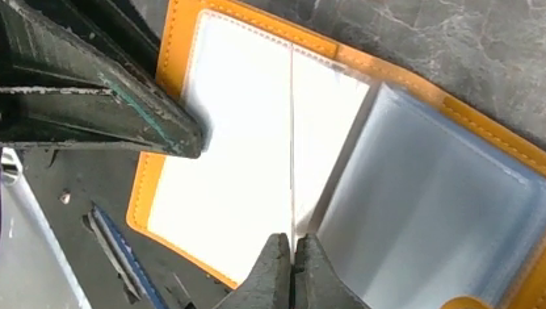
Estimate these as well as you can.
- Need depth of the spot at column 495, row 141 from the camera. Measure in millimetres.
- 155 mm
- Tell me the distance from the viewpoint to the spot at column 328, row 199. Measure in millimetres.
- 185 mm
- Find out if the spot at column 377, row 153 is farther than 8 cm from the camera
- yep
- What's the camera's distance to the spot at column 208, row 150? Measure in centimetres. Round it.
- 20 cm
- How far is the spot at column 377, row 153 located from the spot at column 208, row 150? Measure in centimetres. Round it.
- 6 cm
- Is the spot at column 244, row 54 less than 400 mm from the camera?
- yep
